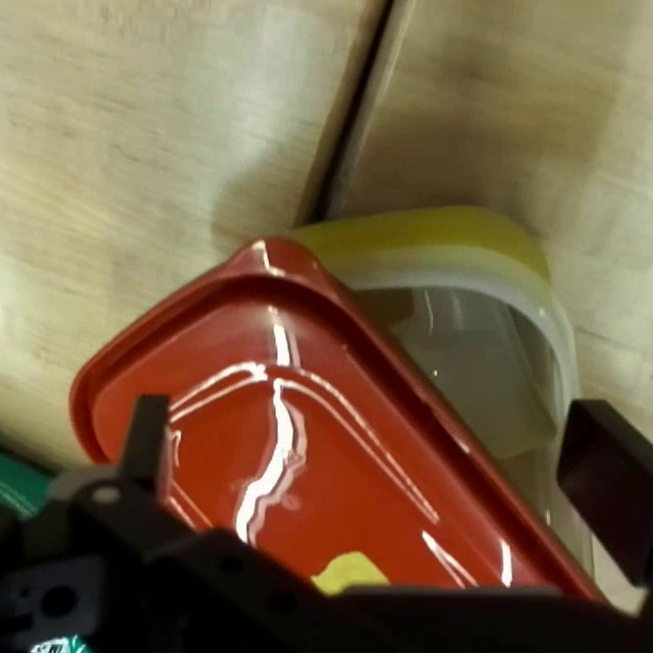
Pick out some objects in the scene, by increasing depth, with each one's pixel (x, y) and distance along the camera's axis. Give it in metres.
1. clear plastic container: [455, 258], 0.187 m
2. red plastic lid: [298, 429], 0.199 m

